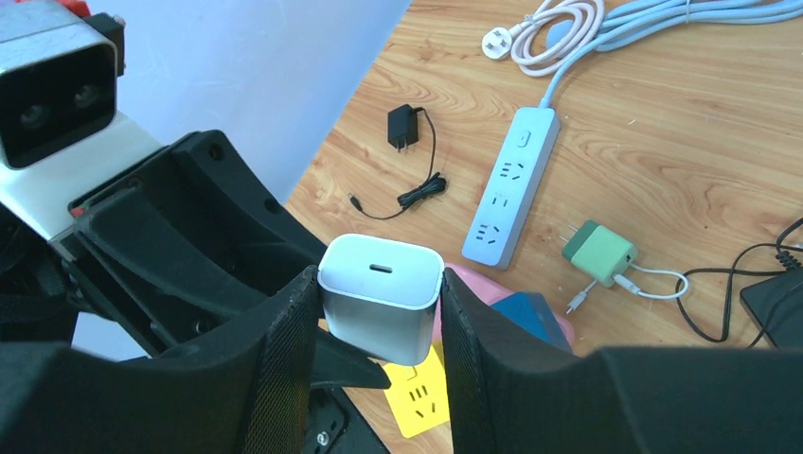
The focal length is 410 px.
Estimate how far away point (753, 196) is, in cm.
31.3
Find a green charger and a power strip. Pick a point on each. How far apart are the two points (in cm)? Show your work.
Green charger: at (597, 251), depth: about 34.0 cm
Power strip: at (497, 224), depth: about 40.5 cm
Difference across the image: about 7.2 cm
Depth difference = 40.5 - 34.0 = 6.5 cm
Straight-line distance = sqrt(difference across the image^2 + depth difference^2) = sqrt(7.2^2 + 6.5^2) = 9.7 cm
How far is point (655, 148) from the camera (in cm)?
36.7
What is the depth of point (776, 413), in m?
0.031
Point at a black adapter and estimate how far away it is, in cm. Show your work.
Position in the image: (402, 117)
Edges: (400, 149), (404, 104)
Size in pixels = sqrt((404 - 400)^2 + (149 - 104)^2) = 45 px
Actual size: about 6.1 cm
Distance = focal length * actual size / size in pixels = 410 * 6.1 / 45 = 55.6 cm
